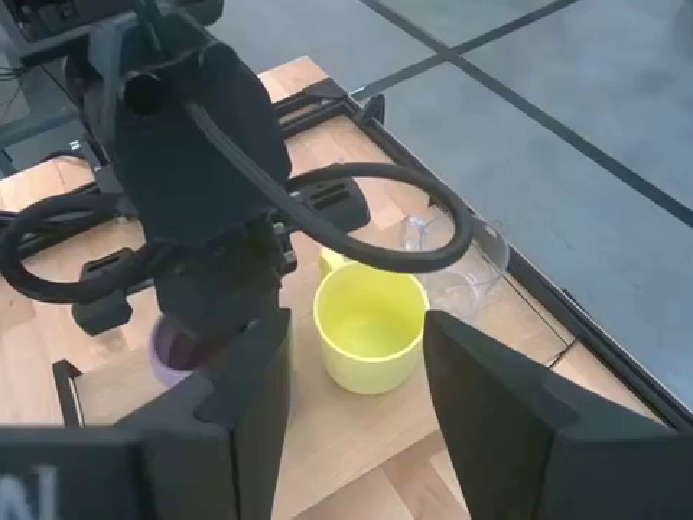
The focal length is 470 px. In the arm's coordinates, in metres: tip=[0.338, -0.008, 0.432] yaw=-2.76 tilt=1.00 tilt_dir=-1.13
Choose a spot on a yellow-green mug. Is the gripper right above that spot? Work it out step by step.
Yellow-green mug: at (370, 301)
Spot straight below the gripper: below the picture
Offset right in the picture ~ 0.010 m
Offset up in the picture ~ 0.172 m
Picture right, in the arm's axes = (cos(yaw), sin(yaw)) = (cos(-2.76), sin(-2.76)) = (-0.928, -0.372)
Picture up, in the arm's axes = (-sin(yaw), cos(yaw)) = (0.372, -0.928)
Move = offset right * picture right + offset up * picture up = 0.010 * (-0.928, -0.372) + 0.172 * (0.372, -0.928) = (0.055, -0.163) m
New position = tip + move = (0.338, -0.008) + (0.055, -0.163) = (0.393, -0.171) m
Distance to move = sqrt(0.055**2 + (-0.163)**2) = 0.172 m
Lined up (within 0.02 m)? 0.172 >= 0.02, so no
